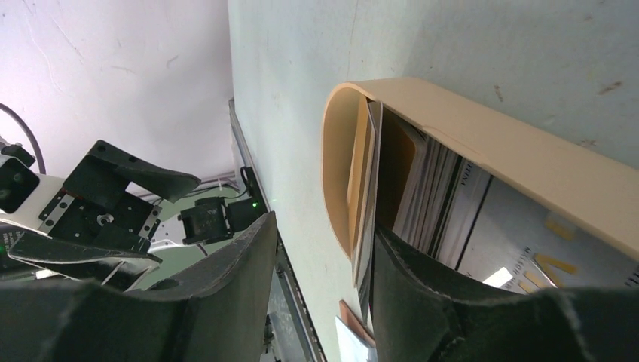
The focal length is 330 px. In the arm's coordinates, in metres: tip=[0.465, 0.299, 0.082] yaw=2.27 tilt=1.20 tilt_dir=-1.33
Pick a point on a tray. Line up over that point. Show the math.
Tray: at (482, 136)
Where the gripper would land: (435, 189)
Offset right in the image ~ 0.046 m
Offset up in the image ~ 0.049 m
Image right, in the arm's axes = (cos(yaw), sin(yaw)) = (cos(2.27), sin(2.27)) = (-0.644, 0.765)
Image up, in the arm's axes = (-sin(yaw), cos(yaw)) = (-0.765, -0.644)
Move = offset right * image right + offset up * image up = 0.046 * (-0.644, 0.765) + 0.049 * (-0.765, -0.644) = (-0.067, 0.004) m
Goal = tip + move = (0.465, 0.299) + (-0.067, 0.004) = (0.398, 0.303) m
Length of the move = sqrt((-0.067)**2 + 0.004**2) = 0.067 m
Lined up before moving (within 0.02 m)? 0.067 >= 0.02, so no
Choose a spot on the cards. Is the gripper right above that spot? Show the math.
Cards: at (369, 183)
Where the gripper would land: (435, 189)
Offset right in the image ~ 0.018 m, after correcting for the viewing angle (in raw pixels, the point is left of the landing spot)
Offset up in the image ~ 0.023 m
Image right, in the arm's axes = (cos(yaw), sin(yaw)) = (cos(2.27), sin(2.27)) = (-0.644, 0.765)
Image up, in the arm's axes = (-sin(yaw), cos(yaw)) = (-0.765, -0.644)
Move = offset right * image right + offset up * image up = 0.018 * (-0.644, 0.765) + 0.023 * (-0.765, -0.644) = (-0.029, -0.001) m
Goal = tip + move = (0.465, 0.299) + (-0.029, -0.001) = (0.436, 0.298) m
Length of the move = sqrt((-0.029)**2 + (-0.001)**2) = 0.029 m
Lined up (within 0.02 m)? 0.029 >= 0.02, so no
